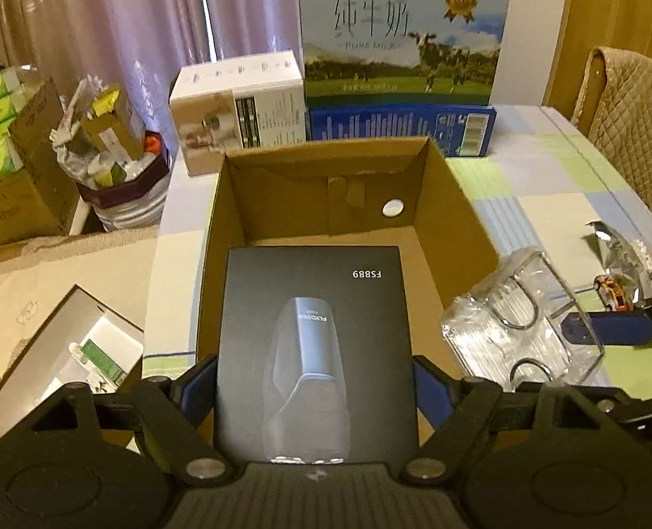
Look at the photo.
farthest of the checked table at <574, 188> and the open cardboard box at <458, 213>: The checked table.
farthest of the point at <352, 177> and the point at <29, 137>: The point at <29, 137>.
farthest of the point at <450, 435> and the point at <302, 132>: The point at <302, 132>.
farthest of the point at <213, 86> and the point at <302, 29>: The point at <213, 86>.
